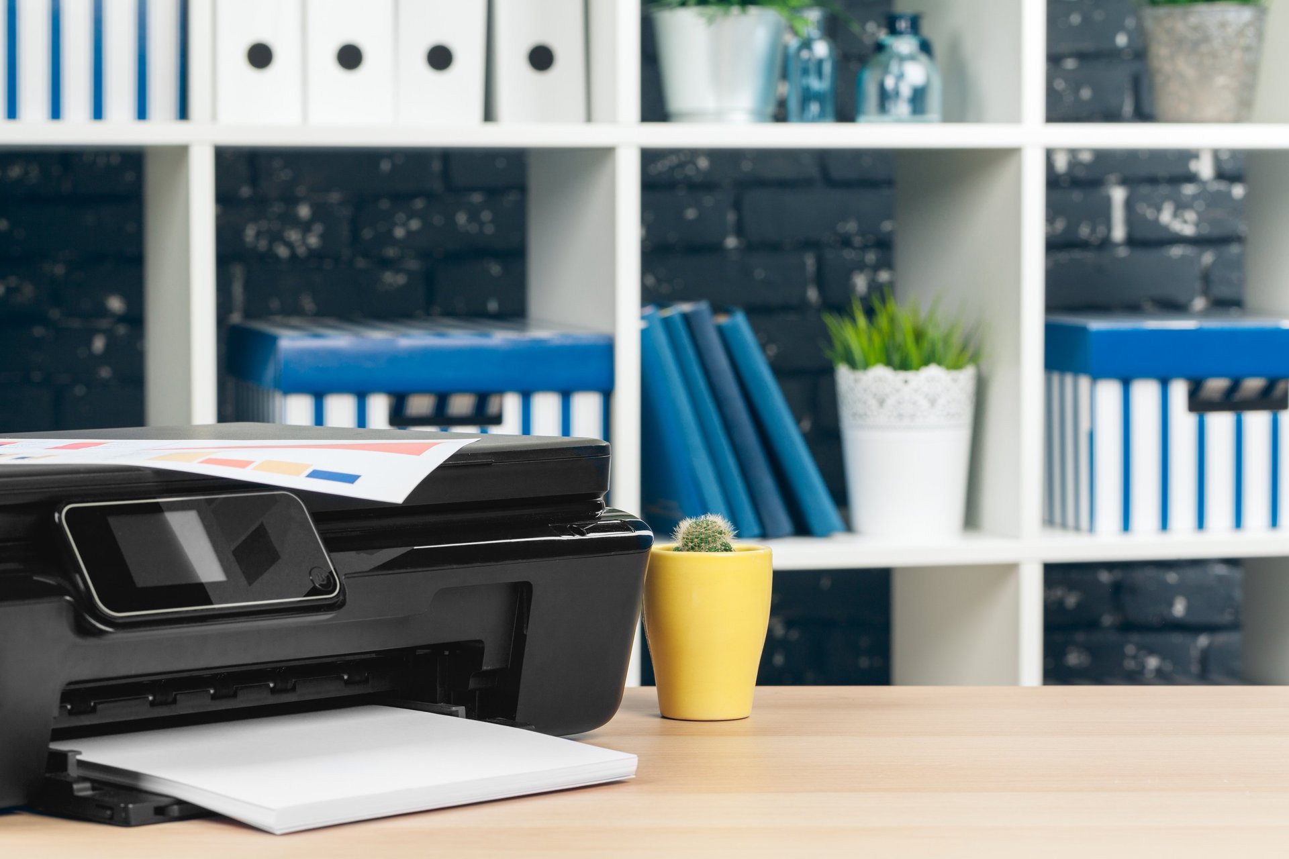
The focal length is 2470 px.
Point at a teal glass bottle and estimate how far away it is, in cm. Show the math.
Position in the image: (812, 72)
Endpoints: (811, 121), (814, 8)
Apparent span = sqrt((814 - 811)**2 + (121 - 8)**2) = 113 px
Physical span ~ 9.7 cm
Distance from the camera = focal length * physical span / apparent span = 2470 * 9.7 / 113 = 212.0 cm
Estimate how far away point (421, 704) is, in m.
1.39
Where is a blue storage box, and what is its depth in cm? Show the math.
Position in the image: (424, 375)
Endpoints: (228, 367), (612, 382)
Apparent span = sqrt((612 - 228)**2 + (382 - 367)**2) = 384 px
Physical span ~ 31.3 cm
Distance from the camera = focal length * physical span / apparent span = 2470 * 31.3 / 384 = 201.3 cm
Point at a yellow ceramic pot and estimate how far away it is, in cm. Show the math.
Position in the image: (707, 629)
Endpoints: (703, 720), (710, 553)
Apparent span = sqrt((710 - 703)**2 + (720 - 553)**2) = 167 px
Physical span ~ 9.9 cm
Distance from the camera = focal length * physical span / apparent span = 2470 * 9.9 / 167 = 146.4 cm
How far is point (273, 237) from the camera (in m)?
2.32
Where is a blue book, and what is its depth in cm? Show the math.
Position in the image: (739, 420)
Endpoints: (695, 302), (783, 536)
Apparent span = sqrt((783 - 695)**2 + (536 - 302)**2) = 250 px
Physical span ~ 21.0 cm
Distance from the camera = focal length * physical span / apparent span = 2470 * 21.0 / 250 = 207.5 cm
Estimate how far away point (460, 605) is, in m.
1.37
